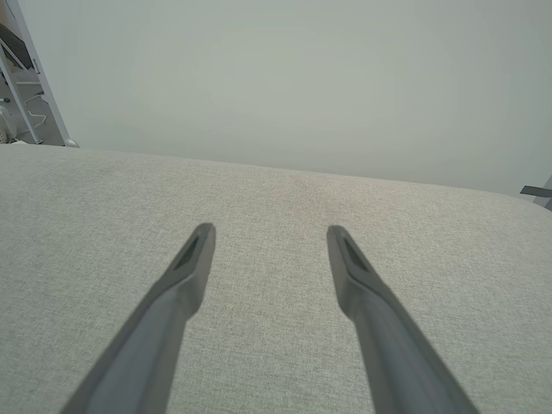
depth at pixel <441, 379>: 5.6 centimeters
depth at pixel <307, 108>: 55.7 centimeters
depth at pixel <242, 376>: 19.1 centimeters
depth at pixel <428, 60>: 47.7 centimeters
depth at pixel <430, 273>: 27.6 centimeters
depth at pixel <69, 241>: 26.8 centimeters
